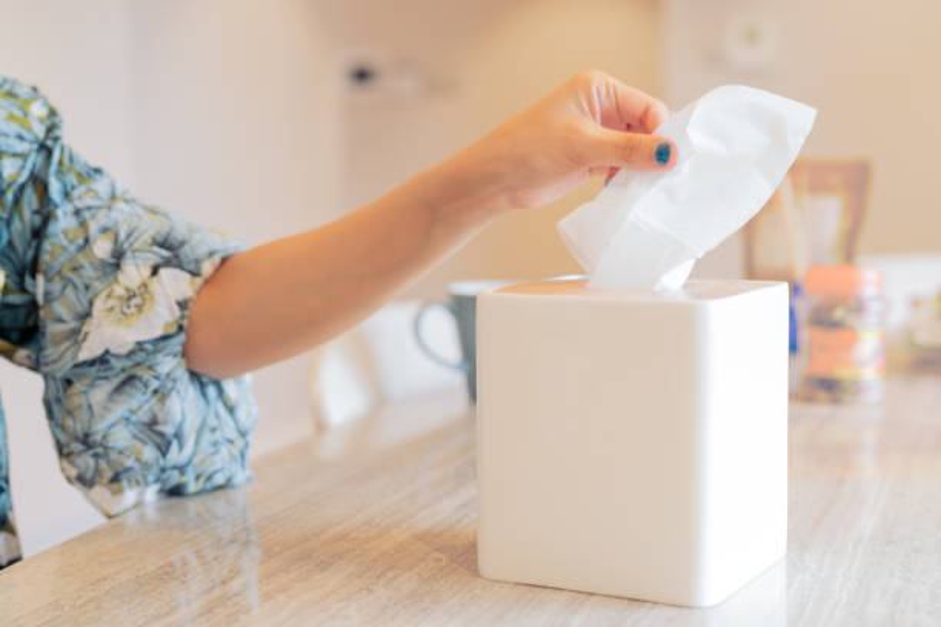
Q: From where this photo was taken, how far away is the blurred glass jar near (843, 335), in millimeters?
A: 1230 mm
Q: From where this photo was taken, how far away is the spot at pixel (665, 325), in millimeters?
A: 706 mm
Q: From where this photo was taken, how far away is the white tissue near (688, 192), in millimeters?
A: 752 mm
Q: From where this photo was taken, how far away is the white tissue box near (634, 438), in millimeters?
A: 718 mm
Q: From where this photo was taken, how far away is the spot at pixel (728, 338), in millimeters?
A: 718 mm
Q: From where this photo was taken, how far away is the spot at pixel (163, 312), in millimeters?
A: 908 mm
